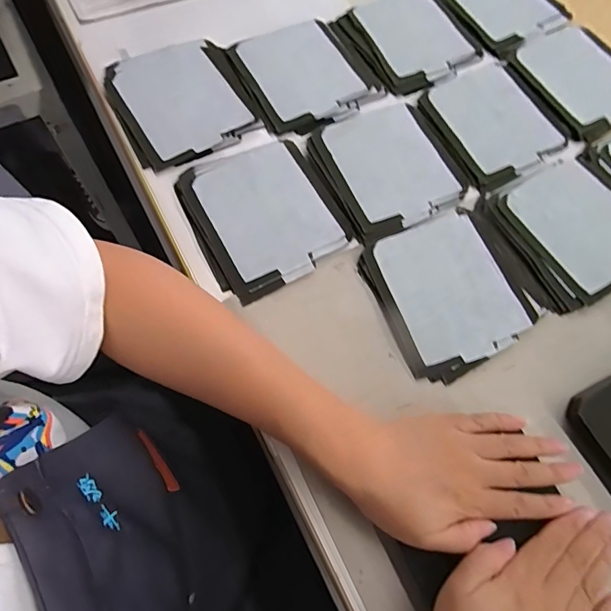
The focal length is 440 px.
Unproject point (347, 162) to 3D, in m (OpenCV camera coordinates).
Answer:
(0.044, -0.149, 0.466)

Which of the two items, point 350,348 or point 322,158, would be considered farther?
point 322,158

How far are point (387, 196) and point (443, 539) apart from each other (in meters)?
0.308

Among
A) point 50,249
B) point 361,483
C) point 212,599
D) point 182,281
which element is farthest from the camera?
point 212,599

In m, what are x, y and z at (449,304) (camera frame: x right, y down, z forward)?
(0.132, -0.001, 0.406)

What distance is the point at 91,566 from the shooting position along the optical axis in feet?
0.760

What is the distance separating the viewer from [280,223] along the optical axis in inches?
16.71

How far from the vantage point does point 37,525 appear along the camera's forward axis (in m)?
0.211

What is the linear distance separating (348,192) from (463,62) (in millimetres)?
241

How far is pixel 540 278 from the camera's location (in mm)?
425

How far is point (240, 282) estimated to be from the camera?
0.399 meters

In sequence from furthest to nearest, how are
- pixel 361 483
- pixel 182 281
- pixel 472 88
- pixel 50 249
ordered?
pixel 472 88 > pixel 182 281 > pixel 361 483 > pixel 50 249

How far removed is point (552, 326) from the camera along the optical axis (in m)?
0.405

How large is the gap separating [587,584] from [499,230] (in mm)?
306

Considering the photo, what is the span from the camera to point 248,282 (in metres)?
0.399

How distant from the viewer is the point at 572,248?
17.18 inches

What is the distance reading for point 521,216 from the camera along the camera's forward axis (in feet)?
1.476

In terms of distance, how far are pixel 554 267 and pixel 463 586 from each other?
299 millimetres

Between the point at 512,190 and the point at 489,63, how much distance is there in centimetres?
18.7

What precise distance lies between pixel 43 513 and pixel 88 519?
0.109ft

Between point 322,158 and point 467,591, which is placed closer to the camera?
point 467,591

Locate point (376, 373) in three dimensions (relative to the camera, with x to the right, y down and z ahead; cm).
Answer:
(6.2, 5.9, 38.4)

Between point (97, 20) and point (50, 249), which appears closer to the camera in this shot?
point (50, 249)
